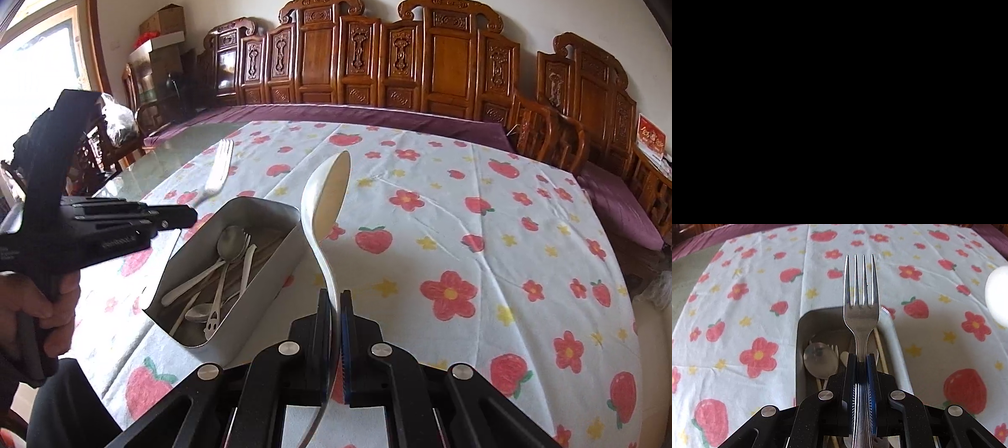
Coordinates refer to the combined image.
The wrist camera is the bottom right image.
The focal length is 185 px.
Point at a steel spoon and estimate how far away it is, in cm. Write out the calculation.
Pixel: (821, 359)
Edges: (821, 342), (821, 379)
Span in pixels = 379 - 342 = 37 px
True span ≈ 4.9 cm
Distance from the camera = focal length * true span / span in pixels = 185 * 4.9 / 37 = 24.5 cm
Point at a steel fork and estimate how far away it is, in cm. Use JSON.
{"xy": [861, 318], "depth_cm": 14.5}
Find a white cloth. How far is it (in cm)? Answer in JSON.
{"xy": [952, 276], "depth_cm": 40.1}
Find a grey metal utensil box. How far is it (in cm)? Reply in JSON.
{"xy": [899, 349], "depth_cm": 21.0}
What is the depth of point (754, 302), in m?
0.321
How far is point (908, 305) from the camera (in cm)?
33.2
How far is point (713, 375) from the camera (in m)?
0.216
